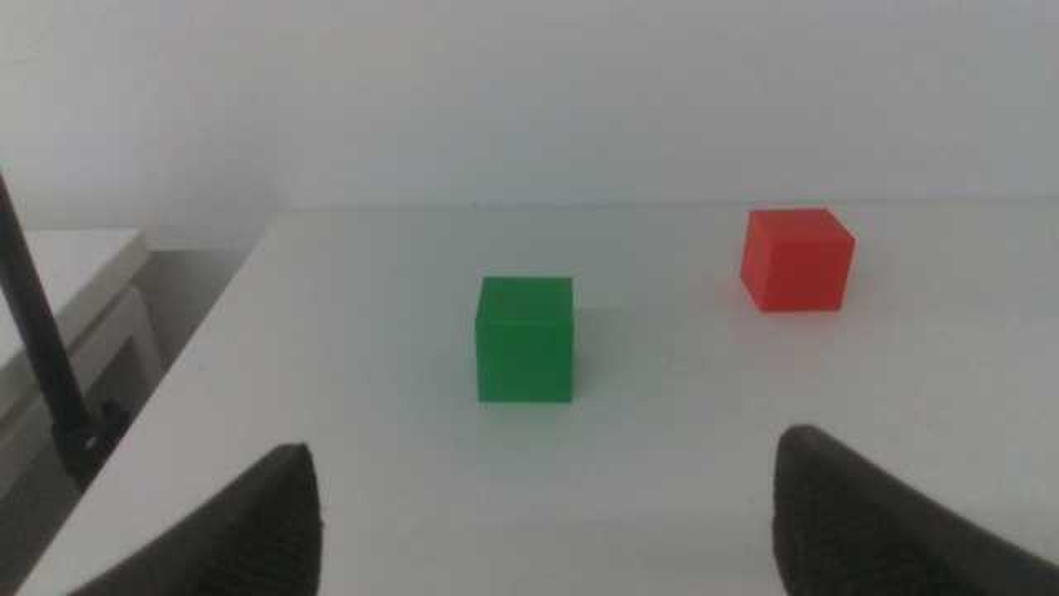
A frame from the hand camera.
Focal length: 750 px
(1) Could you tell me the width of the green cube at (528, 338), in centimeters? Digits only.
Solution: 5.1
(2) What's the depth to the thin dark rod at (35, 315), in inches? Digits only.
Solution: 14.8
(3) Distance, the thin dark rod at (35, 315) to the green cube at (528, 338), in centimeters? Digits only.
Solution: 24.7
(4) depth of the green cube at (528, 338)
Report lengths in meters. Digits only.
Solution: 0.386
